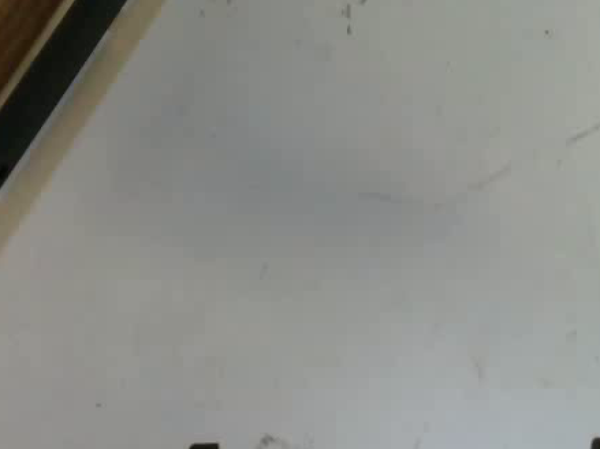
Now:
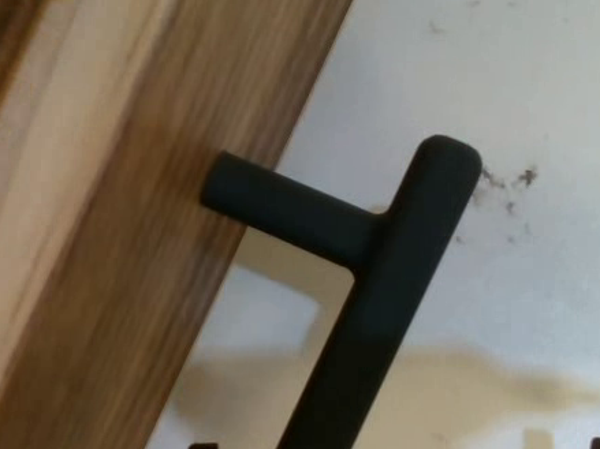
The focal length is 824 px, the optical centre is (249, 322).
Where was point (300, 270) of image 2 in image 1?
[123, 26]
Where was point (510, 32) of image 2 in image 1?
out of view
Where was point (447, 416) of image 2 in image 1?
[190, 99]
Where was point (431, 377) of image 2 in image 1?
[184, 80]
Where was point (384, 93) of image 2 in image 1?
out of view
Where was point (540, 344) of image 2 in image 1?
[240, 66]
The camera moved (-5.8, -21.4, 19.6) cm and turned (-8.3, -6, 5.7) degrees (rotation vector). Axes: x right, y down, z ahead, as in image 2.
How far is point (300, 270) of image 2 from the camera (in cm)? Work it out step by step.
In image 1: (123, 26)
Lens distortion: small
Corrected for the turn = (123, 26) rotated by (8.3, 6, -5.7) degrees = (169, -101)
Parallax in y = -101 - 270 = -371 px
Pixels from centre = -101 - 322 = -423 px
Depth = (focal length · move down - pixels from centre · move ahead) / parallax = (824 · (-21.4) - (-423) · 19.6) / (-371) = (-17633.6 - (-8290.8)) / (-371) = -9342.8 / (-371) = 25.2 cm
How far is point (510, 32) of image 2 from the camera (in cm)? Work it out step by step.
In image 1: out of view, so can't triangulate
Depth by eye ≈ 24.6 cm
